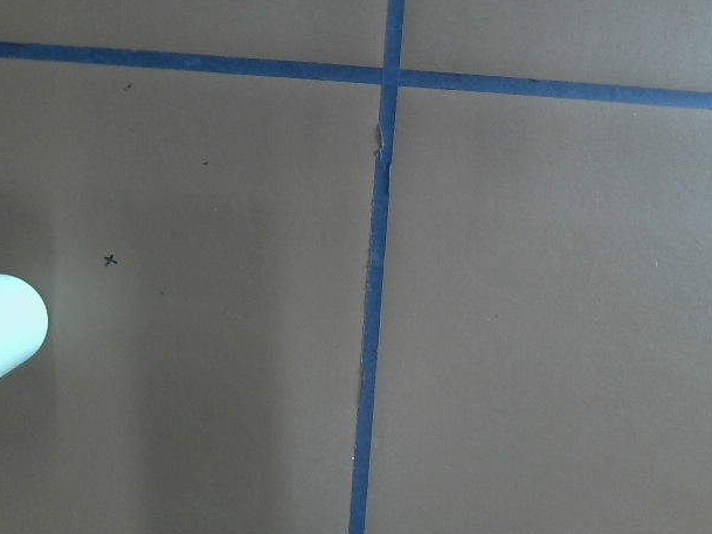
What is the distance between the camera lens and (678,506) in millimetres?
355

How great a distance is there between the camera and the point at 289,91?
0.33 metres

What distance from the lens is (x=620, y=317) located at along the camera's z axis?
1.127 feet

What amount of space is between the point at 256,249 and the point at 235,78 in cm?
10.4

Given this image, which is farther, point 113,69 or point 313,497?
point 313,497

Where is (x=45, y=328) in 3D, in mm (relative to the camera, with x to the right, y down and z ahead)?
(-190, 38, 331)

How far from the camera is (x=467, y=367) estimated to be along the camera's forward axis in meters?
0.34

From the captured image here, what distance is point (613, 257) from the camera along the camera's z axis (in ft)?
1.12

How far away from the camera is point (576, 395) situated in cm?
34.7

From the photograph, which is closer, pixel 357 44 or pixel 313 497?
pixel 357 44

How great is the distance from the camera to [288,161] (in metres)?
0.33

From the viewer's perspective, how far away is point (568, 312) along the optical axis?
343mm

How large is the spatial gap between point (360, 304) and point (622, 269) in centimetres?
16.7

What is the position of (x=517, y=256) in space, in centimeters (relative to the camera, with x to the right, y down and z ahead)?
(10.1, -0.7, 33.9)

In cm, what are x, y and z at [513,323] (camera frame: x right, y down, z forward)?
(10.0, 3.6, 34.3)

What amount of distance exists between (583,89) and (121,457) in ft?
1.22

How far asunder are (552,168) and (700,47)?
11.8 centimetres

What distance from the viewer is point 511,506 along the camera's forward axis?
1.157 feet

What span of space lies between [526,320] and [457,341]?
0.05m

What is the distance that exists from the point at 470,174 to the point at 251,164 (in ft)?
0.44
